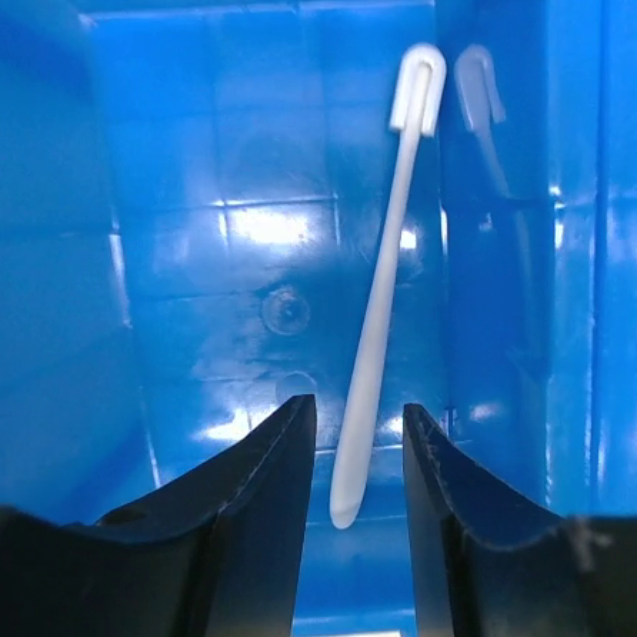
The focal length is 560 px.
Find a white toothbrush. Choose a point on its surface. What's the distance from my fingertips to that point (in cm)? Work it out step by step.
Where the fingertips would meet: pixel (356, 414), depth ≈ 14.9 cm
White toothbrush: pixel (422, 77), depth ≈ 19.6 cm
Ahead = object depth - fingertip depth = 19.6 - 14.9 = 4.7 cm
Right of the fingertips ≈ 2.1 cm
Down from the fingertips ≈ -11.2 cm
Straight-line distance = √(ahead² + right² + down²) = √(4.7² + 2.1² + (-11.2)²) = 12.3 cm
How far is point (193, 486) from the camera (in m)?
0.088
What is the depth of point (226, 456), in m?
0.102
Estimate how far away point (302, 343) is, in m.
0.227
